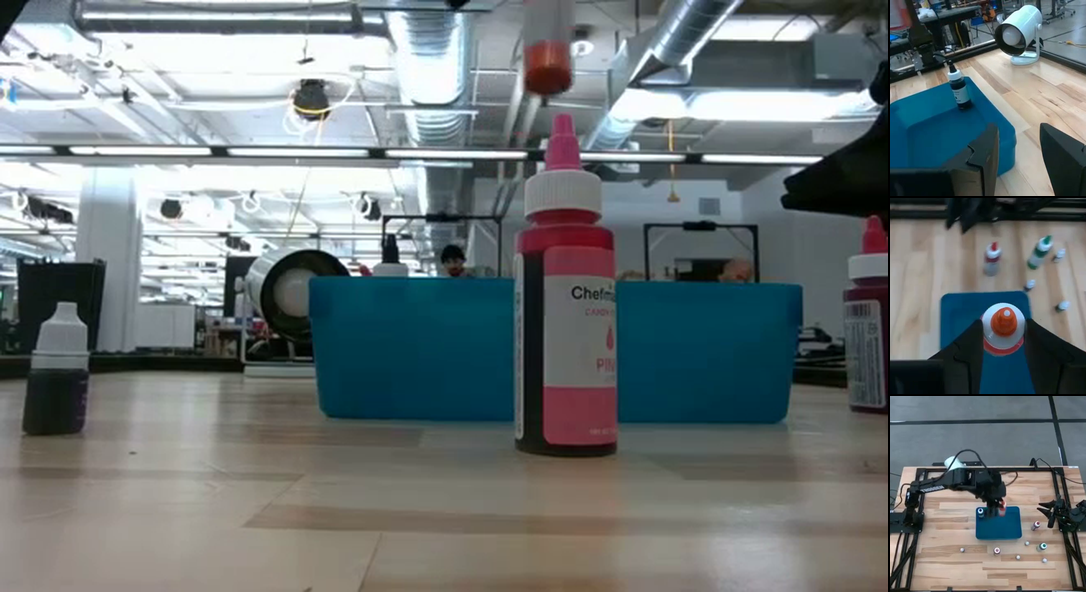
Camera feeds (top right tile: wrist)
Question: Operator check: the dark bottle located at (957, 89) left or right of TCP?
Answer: left

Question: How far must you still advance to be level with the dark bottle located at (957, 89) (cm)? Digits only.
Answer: 28.3

